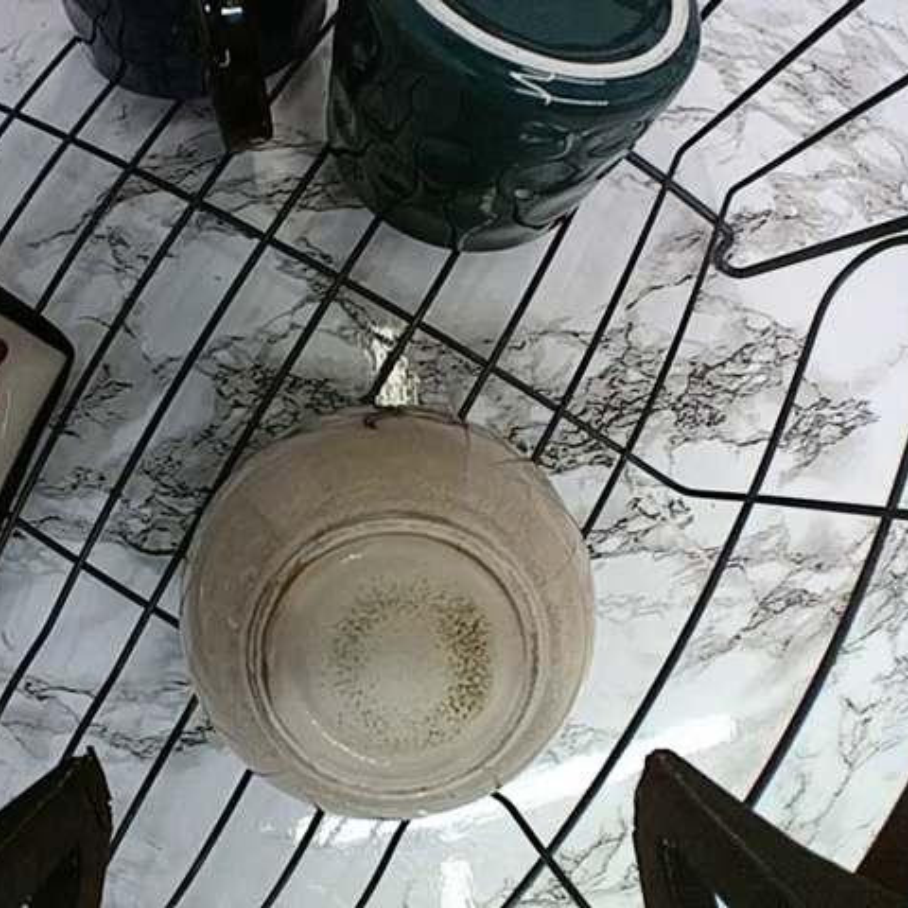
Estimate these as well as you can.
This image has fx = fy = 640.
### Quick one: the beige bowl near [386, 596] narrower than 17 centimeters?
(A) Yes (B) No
A

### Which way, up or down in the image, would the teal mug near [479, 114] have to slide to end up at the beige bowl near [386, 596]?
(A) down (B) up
A

